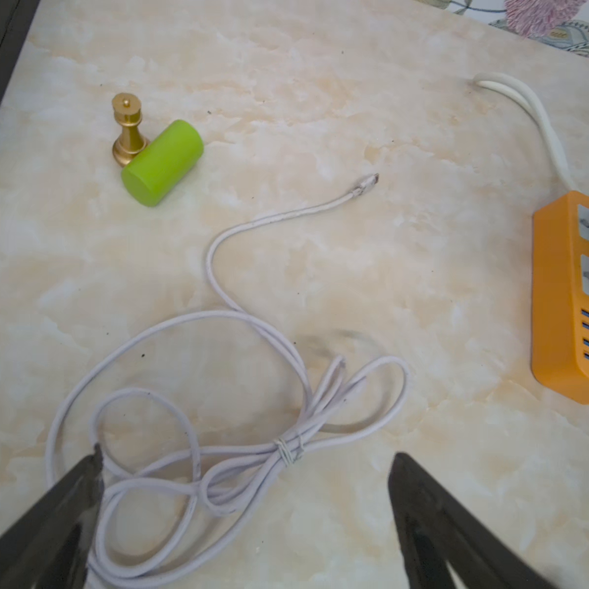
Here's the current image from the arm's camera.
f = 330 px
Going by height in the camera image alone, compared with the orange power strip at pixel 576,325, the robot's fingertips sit lower.
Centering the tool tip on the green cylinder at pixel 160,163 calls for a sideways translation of 0.06 metres to the left.
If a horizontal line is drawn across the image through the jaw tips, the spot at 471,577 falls below it.
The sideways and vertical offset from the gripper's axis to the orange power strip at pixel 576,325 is 0.22 metres to the right and 0.03 metres down.
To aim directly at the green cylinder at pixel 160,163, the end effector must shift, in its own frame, up.
